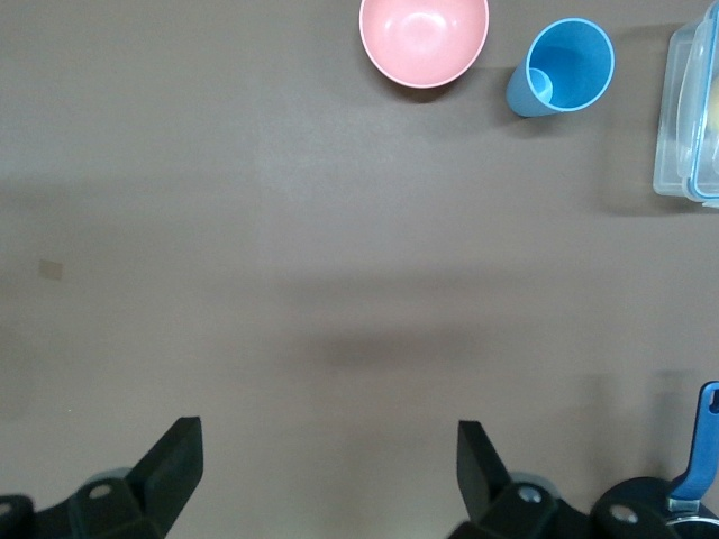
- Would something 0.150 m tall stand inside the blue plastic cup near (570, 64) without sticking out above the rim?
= No
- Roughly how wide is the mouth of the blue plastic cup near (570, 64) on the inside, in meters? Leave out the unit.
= 0.077
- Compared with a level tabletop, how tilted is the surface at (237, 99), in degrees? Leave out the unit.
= 0
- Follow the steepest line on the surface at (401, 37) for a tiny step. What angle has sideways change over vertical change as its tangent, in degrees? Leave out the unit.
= 79
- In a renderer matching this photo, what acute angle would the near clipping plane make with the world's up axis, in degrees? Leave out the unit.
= 81
